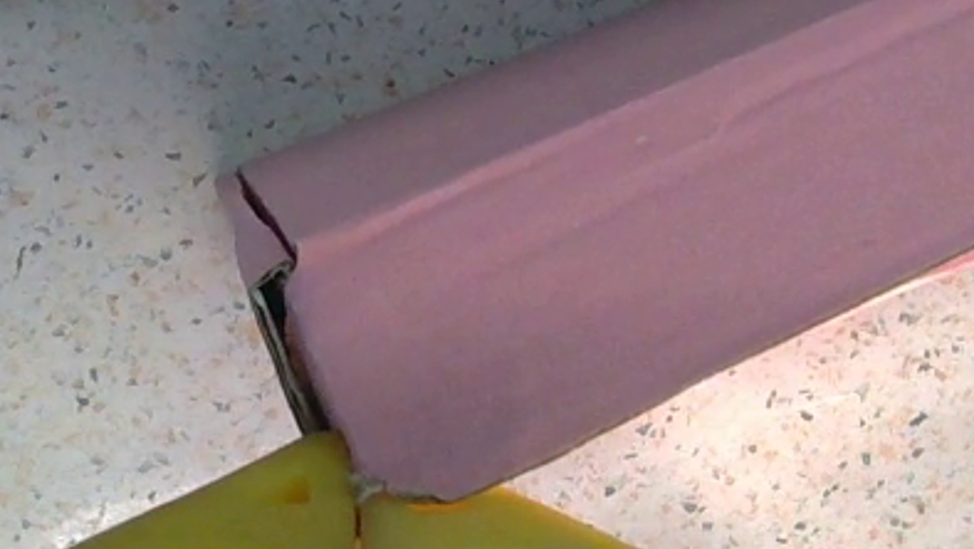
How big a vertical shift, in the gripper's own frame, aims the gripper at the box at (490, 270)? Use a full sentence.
According to the wrist camera, the box sits relative to the claw's center line at 2.2 cm up.
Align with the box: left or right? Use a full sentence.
Horizontally, the box is offset from the gripper to the right.
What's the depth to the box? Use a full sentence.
Relative to the camera, the box sits at a depth of 9.0 cm.
